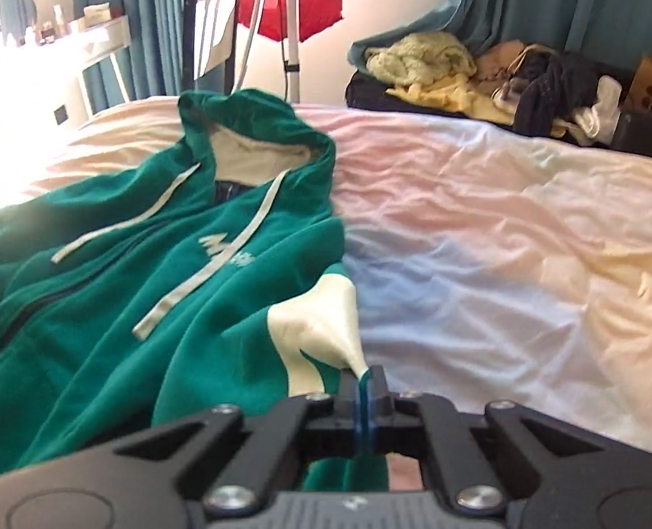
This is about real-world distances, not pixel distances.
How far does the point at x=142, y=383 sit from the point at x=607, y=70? 1908 millimetres.
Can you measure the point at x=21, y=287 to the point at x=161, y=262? 177 millimetres.
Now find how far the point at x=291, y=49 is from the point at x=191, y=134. 727 millimetres.
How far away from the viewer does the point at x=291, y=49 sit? 1225 millimetres.
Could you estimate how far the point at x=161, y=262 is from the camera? 455 millimetres.
